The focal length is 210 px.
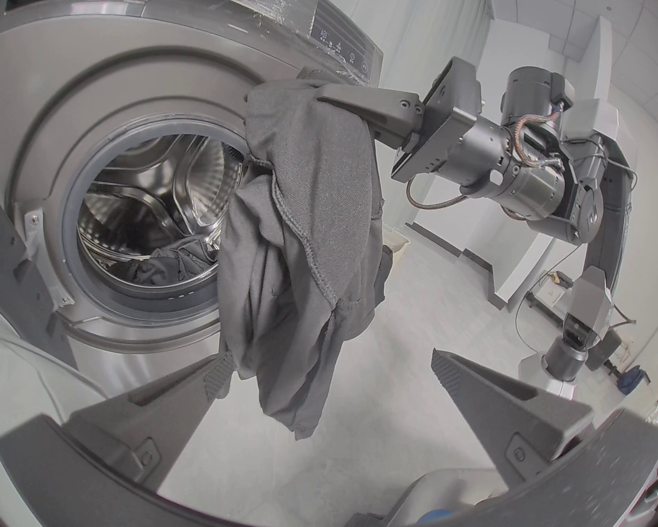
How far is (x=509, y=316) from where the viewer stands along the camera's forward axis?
4.987ft

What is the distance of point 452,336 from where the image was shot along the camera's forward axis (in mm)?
1040

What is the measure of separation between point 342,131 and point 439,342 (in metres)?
1.13

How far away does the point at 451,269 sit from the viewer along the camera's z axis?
6.182 feet

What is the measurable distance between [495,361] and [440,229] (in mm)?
1773

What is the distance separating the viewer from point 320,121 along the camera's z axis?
115mm

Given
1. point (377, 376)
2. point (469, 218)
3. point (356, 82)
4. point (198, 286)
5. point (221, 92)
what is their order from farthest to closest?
point (469, 218)
point (377, 376)
point (198, 286)
point (356, 82)
point (221, 92)

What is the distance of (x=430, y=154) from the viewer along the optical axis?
0.415 feet

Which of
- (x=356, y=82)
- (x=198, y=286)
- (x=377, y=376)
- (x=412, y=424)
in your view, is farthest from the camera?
(x=377, y=376)

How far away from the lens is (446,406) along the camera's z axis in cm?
66.8

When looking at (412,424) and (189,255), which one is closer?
(189,255)

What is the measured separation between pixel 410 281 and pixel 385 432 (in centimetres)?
102.5

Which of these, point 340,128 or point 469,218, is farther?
point 469,218

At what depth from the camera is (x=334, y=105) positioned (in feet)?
0.40

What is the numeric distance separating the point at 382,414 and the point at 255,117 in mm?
788

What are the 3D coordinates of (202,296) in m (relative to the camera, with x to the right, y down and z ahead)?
(-0.238, 0.065, 0.364)

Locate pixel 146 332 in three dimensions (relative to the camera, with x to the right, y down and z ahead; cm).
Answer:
(-30.1, 11.9, 27.6)

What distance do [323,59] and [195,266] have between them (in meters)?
0.46

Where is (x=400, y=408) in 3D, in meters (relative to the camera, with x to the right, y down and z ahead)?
(0.244, 0.498, 0.627)

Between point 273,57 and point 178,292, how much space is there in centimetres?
41.4

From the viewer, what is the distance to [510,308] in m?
1.58

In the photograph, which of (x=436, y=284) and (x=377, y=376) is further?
(x=436, y=284)

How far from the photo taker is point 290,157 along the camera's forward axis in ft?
0.38
